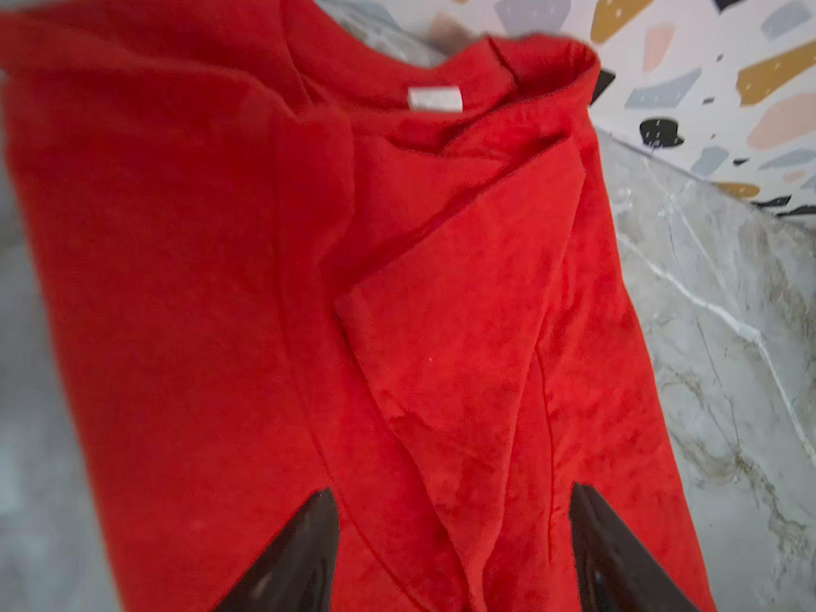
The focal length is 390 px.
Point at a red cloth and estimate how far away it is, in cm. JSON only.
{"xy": [331, 280], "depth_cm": 16.0}
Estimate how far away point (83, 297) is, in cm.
12.2
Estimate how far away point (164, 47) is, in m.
0.144
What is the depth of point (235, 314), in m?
0.142
